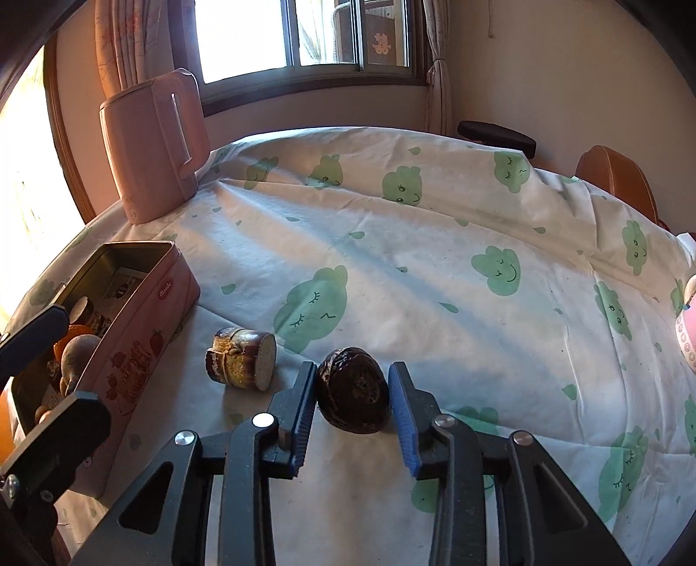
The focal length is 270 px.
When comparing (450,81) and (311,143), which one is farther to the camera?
(450,81)

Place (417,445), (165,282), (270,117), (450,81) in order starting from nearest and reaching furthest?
(417,445), (165,282), (270,117), (450,81)

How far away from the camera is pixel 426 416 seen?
0.264ft

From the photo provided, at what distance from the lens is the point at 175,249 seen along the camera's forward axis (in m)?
0.16

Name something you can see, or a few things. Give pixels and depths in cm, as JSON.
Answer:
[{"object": "tablecloth", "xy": [435, 270], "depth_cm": 19.4}]

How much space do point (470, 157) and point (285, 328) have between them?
250 mm

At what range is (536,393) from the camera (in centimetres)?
12.0

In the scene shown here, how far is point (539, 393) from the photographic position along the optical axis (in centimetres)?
12.0

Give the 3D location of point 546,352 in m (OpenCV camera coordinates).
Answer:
(0.126, 0.033, 0.136)

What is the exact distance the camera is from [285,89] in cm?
95.6

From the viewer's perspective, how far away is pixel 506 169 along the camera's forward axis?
8.84 inches

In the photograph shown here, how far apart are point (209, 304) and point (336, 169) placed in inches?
8.01

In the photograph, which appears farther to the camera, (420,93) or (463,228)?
(420,93)

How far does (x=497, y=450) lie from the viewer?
6.5cm

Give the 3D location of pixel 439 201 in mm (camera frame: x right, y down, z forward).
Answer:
(89, -98, 245)

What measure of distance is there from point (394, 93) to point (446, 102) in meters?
0.52

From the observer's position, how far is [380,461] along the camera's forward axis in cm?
10.8

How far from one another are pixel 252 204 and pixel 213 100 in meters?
1.02
